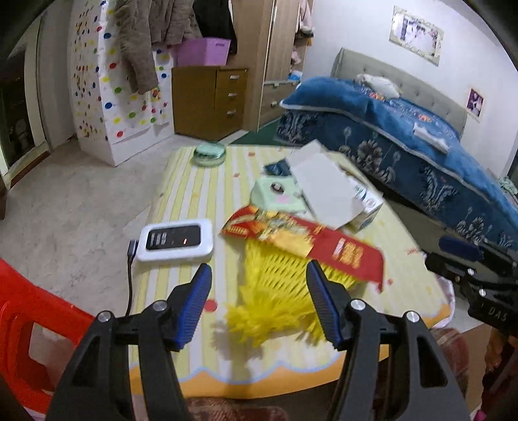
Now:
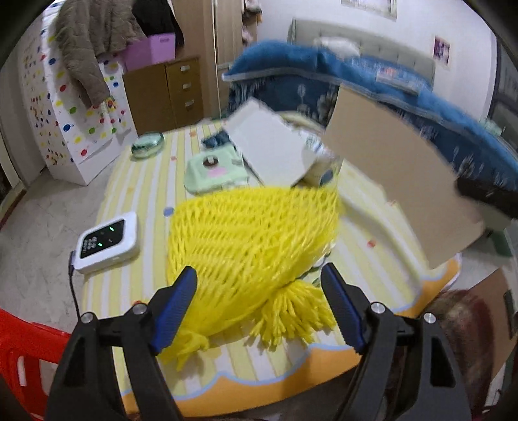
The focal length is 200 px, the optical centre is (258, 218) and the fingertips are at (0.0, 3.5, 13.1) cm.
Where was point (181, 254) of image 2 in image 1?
[257, 270]
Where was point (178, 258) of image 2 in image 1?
[254, 273]
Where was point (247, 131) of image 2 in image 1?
[308, 169]
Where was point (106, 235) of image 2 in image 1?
[178, 235]
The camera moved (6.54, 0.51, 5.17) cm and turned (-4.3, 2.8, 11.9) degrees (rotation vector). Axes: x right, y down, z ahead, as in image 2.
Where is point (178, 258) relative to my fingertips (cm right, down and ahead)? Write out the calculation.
Same point in image 1: (254, 273)
Lens distortion: too large to triangulate
Depth by eye ≈ 15.1 cm
Right of the camera ≈ -6.5 cm
Down from the camera ≈ 3.2 cm
Offset = (right, down, depth) − fingertips = (-6.5, 3.2, 15.1) − (0.0, 3.5, 13.1) = (-6.5, -0.3, 2.0) cm
Between the fingers? no
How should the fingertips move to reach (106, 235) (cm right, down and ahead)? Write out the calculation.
Same point in image 1: (178, 235)
Lens distortion: too large to triangulate
Depth by eye ≈ 17.3 cm
Right of the camera ≈ -16.8 cm
Down from the camera ≈ 1.8 cm
Offset = (right, down, depth) − fingertips = (-16.8, 1.8, 17.3) − (0.0, 3.5, 13.1) = (-16.8, -1.7, 4.2) cm
Between the fingers? no
